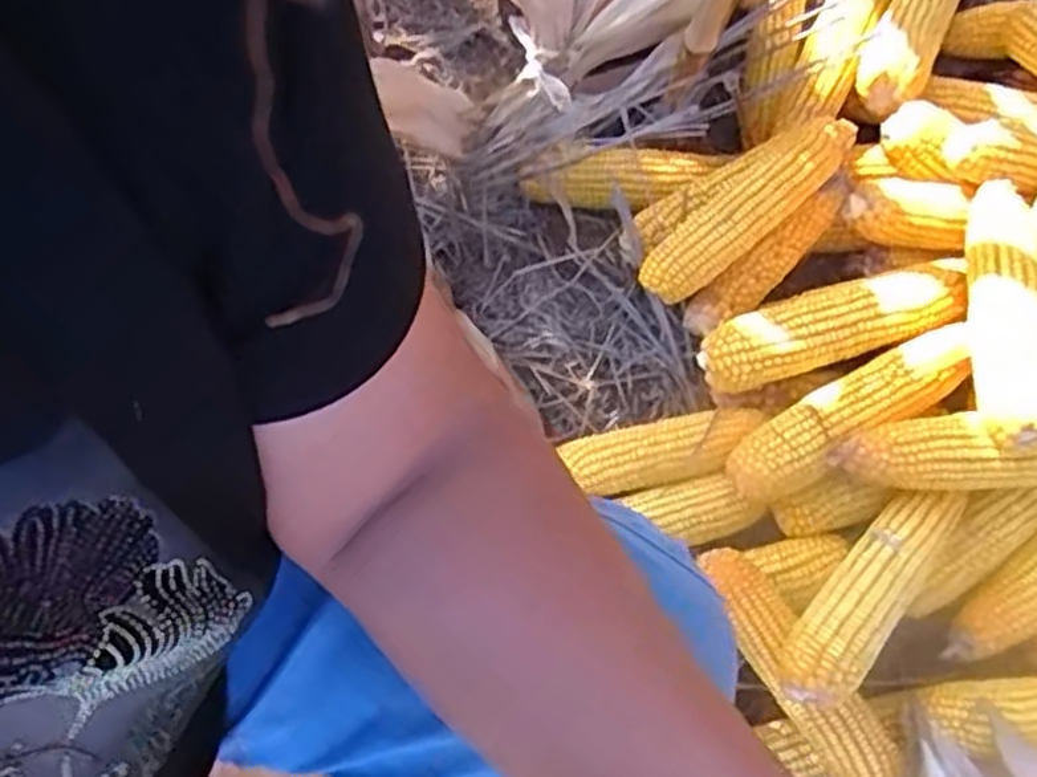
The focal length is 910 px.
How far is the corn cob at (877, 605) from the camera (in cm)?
66.2
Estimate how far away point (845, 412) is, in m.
0.694
